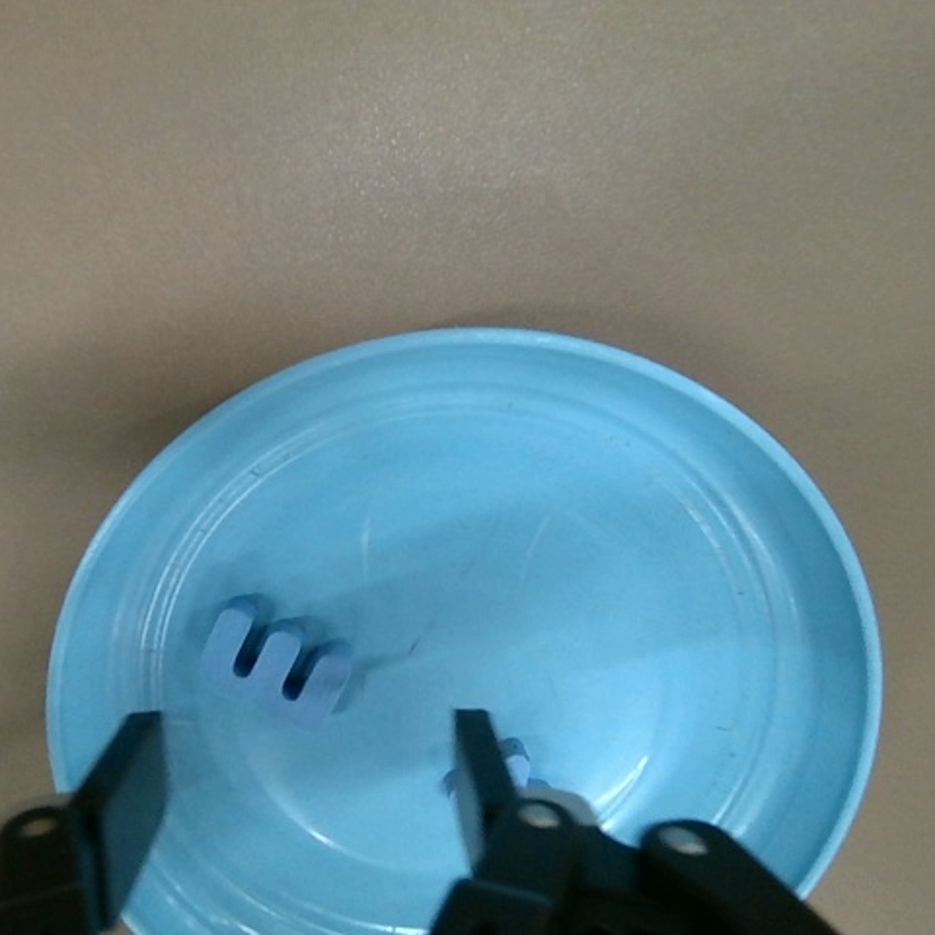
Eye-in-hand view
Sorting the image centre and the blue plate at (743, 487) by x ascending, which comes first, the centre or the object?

the centre

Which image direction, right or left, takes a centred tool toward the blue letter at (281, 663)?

left

